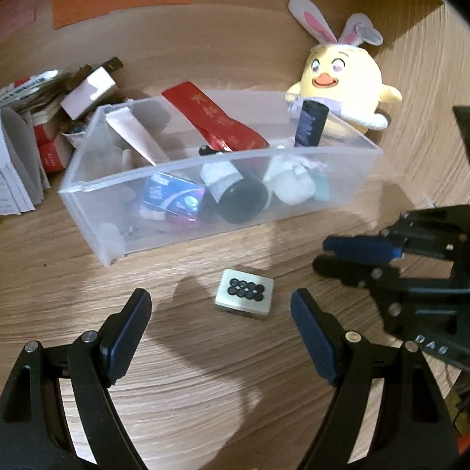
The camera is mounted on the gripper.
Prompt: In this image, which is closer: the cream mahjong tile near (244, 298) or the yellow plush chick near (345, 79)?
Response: The cream mahjong tile

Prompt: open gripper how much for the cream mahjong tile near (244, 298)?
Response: 3.4 centimetres

